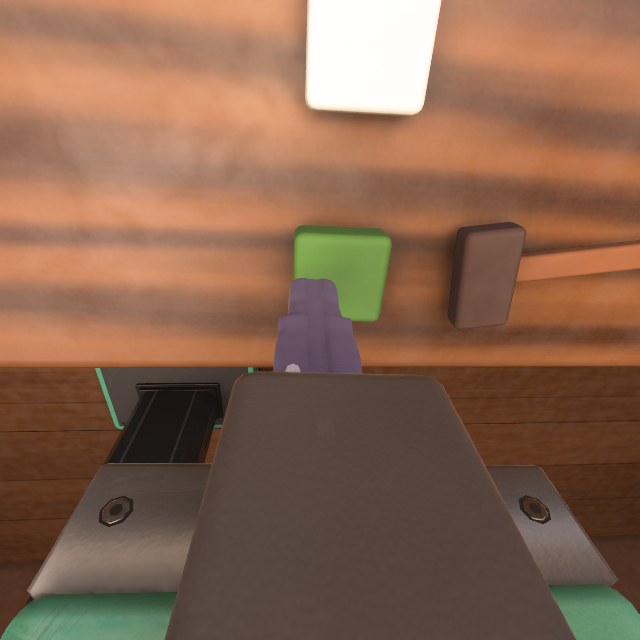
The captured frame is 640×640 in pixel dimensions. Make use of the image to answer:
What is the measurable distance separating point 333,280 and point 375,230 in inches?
1.50

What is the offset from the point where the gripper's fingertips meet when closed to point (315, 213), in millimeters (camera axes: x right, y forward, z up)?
(1, 34, 50)

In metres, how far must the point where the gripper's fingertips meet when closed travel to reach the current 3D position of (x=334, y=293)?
0.02

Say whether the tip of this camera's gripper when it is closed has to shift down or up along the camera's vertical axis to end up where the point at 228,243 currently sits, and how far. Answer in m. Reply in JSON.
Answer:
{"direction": "up", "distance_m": 0.034}

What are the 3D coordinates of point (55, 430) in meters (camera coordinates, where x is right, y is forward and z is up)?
(-0.987, 1.283, -0.412)

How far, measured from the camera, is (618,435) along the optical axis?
1.52 metres

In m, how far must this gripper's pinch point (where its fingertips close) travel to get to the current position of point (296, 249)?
0.04

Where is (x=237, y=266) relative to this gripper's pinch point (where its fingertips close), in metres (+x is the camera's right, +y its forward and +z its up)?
(-0.048, 0.047, 0.021)

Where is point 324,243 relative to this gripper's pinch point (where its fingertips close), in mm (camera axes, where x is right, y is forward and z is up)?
(6, 19, 29)

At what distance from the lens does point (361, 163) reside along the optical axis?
190 mm

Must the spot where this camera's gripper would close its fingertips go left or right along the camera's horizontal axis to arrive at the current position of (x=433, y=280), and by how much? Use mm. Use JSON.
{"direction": "right", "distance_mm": 79}

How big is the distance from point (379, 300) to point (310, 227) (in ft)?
0.19

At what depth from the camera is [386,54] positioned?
0.15 m

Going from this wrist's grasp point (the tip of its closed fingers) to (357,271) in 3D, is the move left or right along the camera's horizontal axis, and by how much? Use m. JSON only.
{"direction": "right", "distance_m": 0.025}

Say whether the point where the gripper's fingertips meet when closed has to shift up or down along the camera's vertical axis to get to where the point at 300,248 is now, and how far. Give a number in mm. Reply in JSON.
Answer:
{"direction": "up", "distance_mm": 26}

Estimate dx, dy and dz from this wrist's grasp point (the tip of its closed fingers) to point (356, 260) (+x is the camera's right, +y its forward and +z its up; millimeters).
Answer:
(24, 25, 21)

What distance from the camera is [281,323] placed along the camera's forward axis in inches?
4.93

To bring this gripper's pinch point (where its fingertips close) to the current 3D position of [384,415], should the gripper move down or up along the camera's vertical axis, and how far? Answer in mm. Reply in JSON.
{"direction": "down", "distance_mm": 25}

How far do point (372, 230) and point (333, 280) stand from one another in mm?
37

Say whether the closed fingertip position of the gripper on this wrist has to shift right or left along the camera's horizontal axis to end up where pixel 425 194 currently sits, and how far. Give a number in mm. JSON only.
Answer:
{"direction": "right", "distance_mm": 65}
